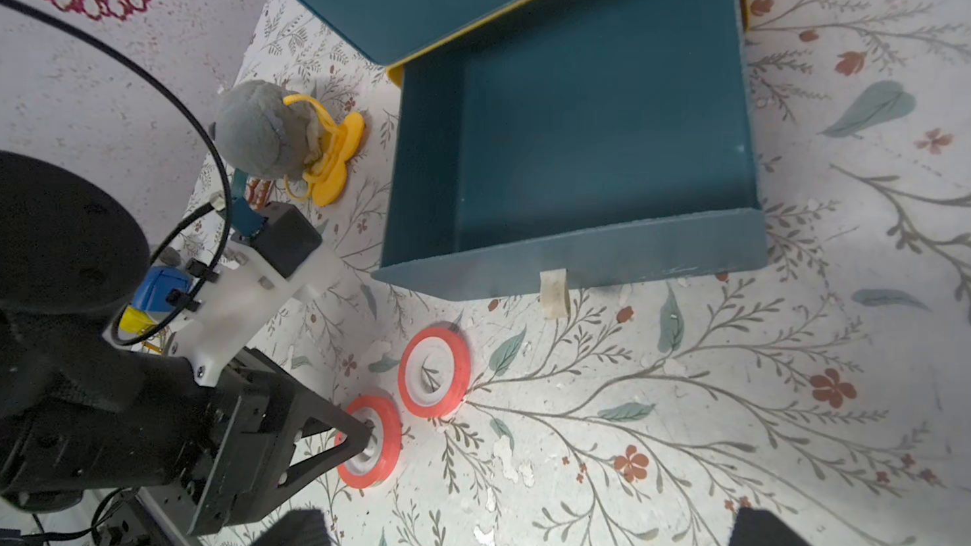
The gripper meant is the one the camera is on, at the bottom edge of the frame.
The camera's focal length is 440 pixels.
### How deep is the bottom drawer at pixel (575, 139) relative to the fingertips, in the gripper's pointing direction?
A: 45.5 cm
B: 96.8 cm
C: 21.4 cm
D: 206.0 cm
C

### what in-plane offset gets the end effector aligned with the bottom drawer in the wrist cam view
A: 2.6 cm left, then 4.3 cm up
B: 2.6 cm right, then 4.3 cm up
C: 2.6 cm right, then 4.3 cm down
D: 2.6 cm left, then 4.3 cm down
B

